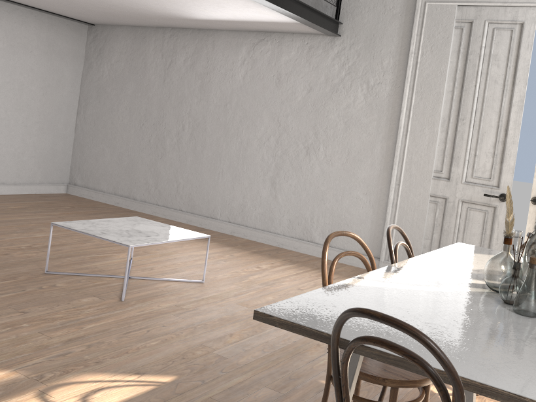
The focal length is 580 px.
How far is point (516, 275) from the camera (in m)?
2.20
